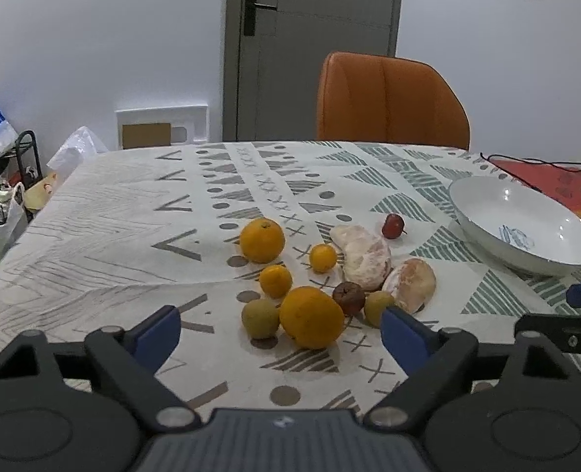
At what distance from the camera does the spot at pixel <141, 58> appear? About 1447 millimetres from the camera.
Work out how far the spot at pixel <535, 225> is from the camera's viewpoint. 398 millimetres.
From where this photo was taken, how far away is the spot at pixel <531, 339>? I'd estimate 84 millimetres.
Is the spot at pixel <29, 29> located more distant from the camera compared to the spot at pixel <536, 57>? Yes.
Report the depth value at the spot at pixel <305, 283>. Approximately 297 millimetres.
Let me know the depth of the spot at pixel <509, 143>. That's 1084 millimetres.
